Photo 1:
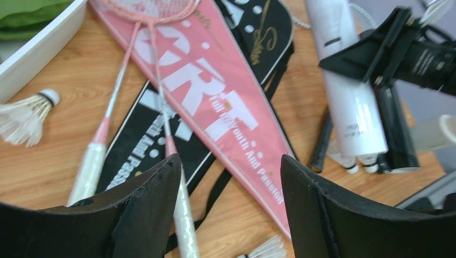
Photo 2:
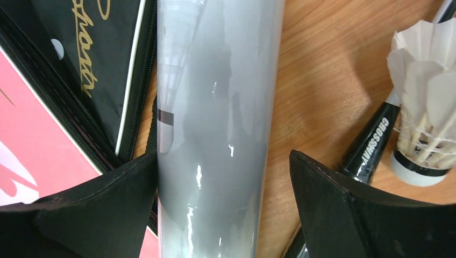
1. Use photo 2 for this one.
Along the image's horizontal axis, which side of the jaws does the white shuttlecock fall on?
right
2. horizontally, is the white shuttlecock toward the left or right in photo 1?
left
